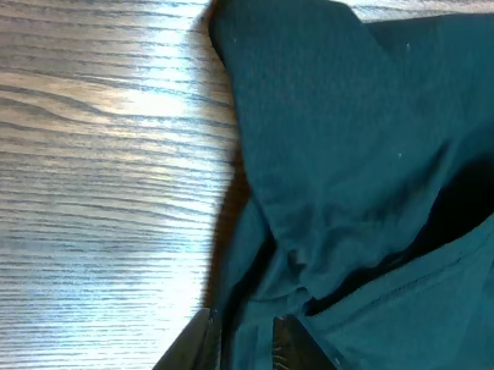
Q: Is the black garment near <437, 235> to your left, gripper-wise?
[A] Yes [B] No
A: B
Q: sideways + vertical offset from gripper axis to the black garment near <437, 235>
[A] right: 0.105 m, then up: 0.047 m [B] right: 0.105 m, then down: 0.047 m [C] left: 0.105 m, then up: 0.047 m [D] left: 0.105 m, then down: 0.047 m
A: B
